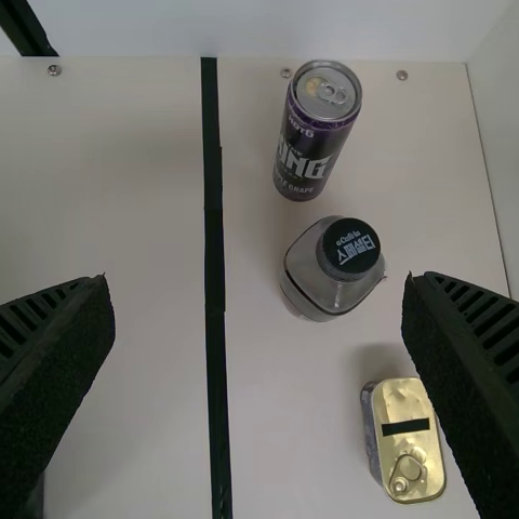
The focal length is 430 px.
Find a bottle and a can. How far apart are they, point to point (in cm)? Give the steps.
Bottle: pixel (334, 265), depth ≈ 26.8 cm
Can: pixel (324, 91), depth ≈ 31.5 cm
Difference in the image plane ≈ 12.9 cm
Depth difference = 31.5 - 26.8 = 4.7 cm
Total distance = sqrt(difference in the image plane^2 + depth difference^2) = sqrt(12.9^2 + 4.7^2) = 13.7 cm
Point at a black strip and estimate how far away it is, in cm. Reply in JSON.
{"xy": [26, 29], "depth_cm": 43.0}
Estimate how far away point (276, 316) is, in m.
0.420
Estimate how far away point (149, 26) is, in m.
0.437
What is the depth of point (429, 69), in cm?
51.5
